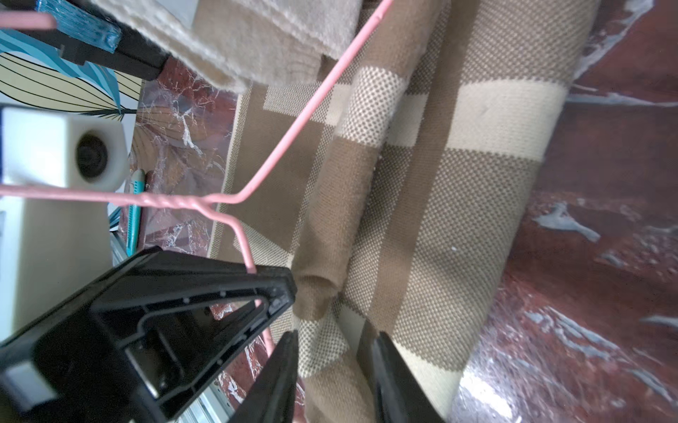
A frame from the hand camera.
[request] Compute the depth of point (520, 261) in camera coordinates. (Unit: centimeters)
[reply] 13.7 centimeters
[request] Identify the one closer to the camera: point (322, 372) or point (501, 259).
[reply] point (501, 259)
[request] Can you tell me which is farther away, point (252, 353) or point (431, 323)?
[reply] point (252, 353)
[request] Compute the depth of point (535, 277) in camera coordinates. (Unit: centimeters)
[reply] 13.4 centimeters
